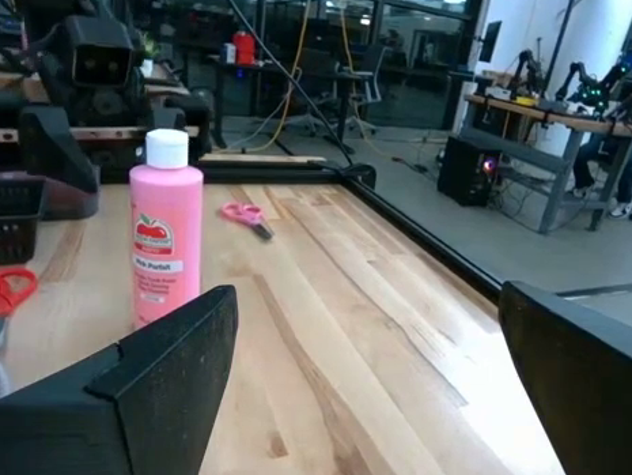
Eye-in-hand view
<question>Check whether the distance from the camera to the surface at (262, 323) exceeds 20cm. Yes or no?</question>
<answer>yes</answer>
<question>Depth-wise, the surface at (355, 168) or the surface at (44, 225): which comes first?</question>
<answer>the surface at (44, 225)</answer>
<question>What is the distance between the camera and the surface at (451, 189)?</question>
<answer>~347.7cm</answer>
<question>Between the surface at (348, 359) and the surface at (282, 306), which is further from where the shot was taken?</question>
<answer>the surface at (282, 306)</answer>
